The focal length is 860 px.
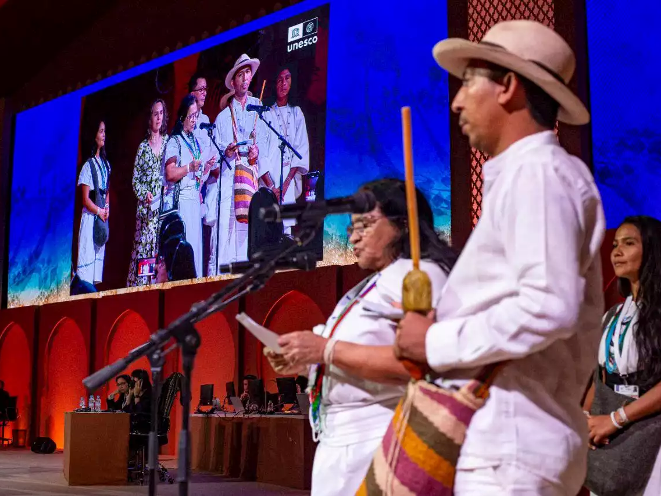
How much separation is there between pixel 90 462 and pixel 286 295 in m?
3.32

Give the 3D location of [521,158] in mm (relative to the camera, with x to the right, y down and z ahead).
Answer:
(302, -141, 1362)

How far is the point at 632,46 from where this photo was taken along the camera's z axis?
23.8 feet

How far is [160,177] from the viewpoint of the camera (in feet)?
37.7

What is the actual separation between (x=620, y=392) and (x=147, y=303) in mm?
9755

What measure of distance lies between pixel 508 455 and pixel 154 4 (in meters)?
12.3

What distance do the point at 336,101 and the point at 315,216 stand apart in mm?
7843

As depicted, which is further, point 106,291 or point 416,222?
point 106,291

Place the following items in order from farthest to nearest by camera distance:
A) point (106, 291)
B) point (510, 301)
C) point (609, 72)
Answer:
point (106, 291) > point (609, 72) > point (510, 301)

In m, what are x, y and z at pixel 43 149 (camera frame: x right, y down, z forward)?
(-4.62, -1.59, 14.02)

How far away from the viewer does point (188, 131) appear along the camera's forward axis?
11.2 meters

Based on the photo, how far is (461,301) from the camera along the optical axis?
1.38 meters

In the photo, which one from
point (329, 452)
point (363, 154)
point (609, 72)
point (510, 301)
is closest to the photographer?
point (510, 301)

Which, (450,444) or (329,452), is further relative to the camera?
(329,452)

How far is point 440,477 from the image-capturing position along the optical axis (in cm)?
131

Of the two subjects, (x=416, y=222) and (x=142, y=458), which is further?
(x=142, y=458)

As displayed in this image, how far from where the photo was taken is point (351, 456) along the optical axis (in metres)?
1.99

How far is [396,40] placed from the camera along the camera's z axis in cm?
911

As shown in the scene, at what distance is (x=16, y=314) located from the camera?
14.2 m

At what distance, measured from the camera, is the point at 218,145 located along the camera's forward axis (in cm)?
1072

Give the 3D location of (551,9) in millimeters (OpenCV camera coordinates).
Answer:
(1966, -2121, 7649)

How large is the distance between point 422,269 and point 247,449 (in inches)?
245

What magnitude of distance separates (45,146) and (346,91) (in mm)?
6552
